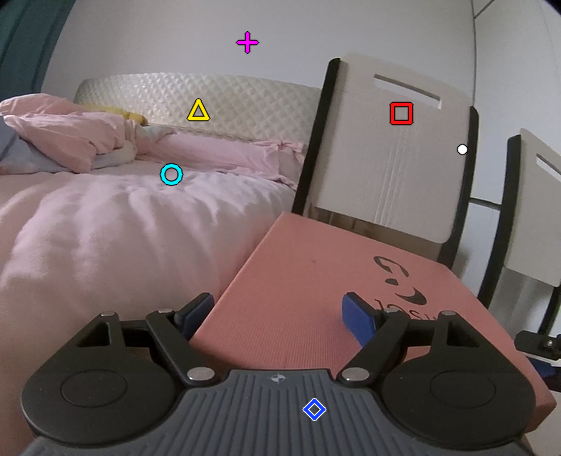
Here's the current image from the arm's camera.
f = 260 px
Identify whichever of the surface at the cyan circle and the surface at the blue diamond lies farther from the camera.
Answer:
the surface at the cyan circle
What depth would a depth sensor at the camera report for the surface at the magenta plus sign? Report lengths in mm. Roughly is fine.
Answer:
approx. 1192 mm
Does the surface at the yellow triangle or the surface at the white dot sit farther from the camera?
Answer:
the surface at the yellow triangle
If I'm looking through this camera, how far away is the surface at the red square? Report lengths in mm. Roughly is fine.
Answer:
approx. 426 mm
